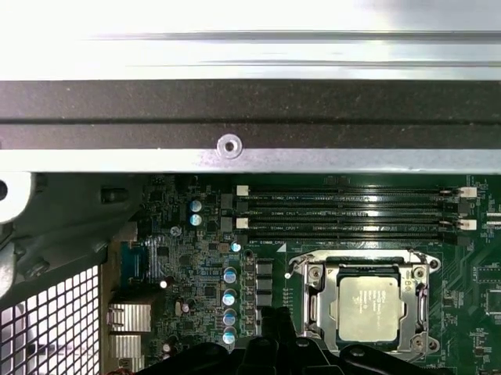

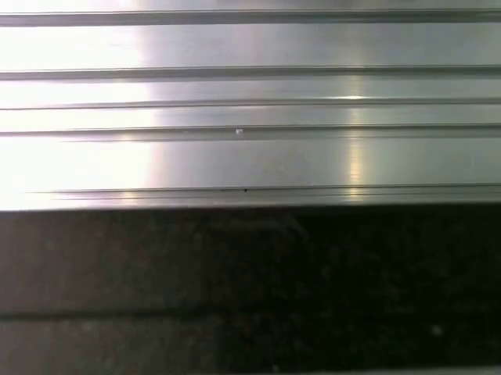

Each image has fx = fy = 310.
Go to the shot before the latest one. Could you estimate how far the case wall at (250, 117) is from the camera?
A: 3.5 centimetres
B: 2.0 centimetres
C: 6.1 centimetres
C
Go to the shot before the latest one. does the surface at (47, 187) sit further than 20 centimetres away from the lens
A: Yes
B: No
B
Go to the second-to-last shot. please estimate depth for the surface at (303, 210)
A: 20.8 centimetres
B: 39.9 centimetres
A
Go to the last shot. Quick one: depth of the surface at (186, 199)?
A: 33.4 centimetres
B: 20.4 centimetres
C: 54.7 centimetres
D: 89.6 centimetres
B
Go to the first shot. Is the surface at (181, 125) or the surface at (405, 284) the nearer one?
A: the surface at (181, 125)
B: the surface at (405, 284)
A
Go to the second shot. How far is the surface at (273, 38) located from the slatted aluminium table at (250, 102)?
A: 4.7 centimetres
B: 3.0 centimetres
A
